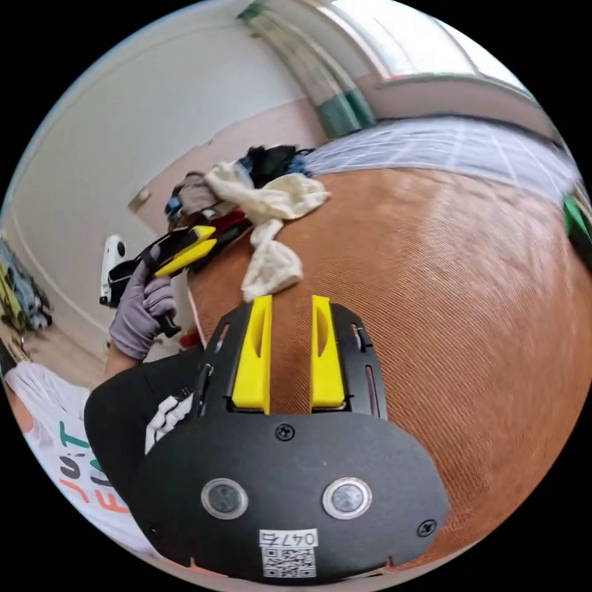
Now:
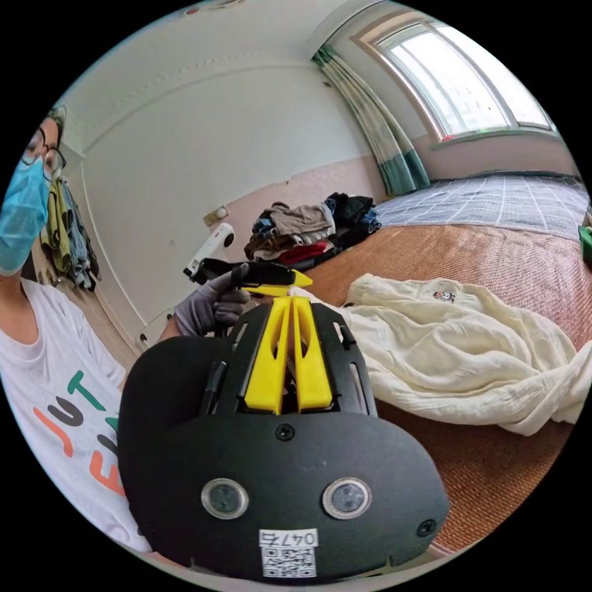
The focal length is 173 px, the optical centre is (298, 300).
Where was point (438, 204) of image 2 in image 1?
[379, 144]
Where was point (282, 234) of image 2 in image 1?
[190, 212]
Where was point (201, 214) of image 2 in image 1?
[125, 202]
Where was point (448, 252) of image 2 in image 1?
[382, 205]
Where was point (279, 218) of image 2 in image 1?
[188, 194]
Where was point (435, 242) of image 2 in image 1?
[368, 191]
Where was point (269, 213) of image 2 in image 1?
[179, 189]
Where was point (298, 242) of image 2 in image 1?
[210, 216]
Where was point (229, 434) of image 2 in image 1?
on the gripper
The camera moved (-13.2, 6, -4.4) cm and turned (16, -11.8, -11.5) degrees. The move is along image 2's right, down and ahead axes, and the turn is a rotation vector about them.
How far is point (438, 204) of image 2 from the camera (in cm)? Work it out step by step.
Same point in image 1: (379, 144)
Lens distortion: too large to triangulate
Estimated depth ≈ 73.0 cm
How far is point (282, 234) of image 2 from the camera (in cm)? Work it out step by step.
Same point in image 1: (190, 212)
Lens distortion: too large to triangulate
Estimated depth ≈ 62.5 cm
